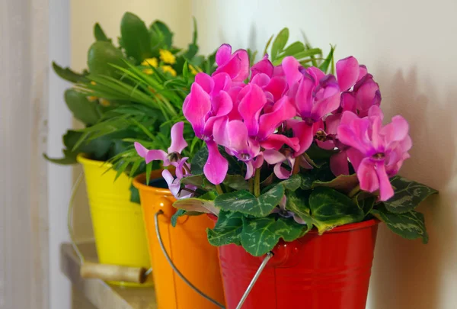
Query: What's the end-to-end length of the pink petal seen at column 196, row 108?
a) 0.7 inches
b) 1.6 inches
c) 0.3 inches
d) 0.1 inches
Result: b) 1.6 inches
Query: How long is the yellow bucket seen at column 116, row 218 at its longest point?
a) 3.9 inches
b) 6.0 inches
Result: b) 6.0 inches
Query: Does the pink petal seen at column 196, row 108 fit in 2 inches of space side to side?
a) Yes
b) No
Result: a) Yes
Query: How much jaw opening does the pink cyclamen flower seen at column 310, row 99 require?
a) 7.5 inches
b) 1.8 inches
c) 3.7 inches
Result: b) 1.8 inches
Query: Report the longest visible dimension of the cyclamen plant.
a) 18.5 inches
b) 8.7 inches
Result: b) 8.7 inches
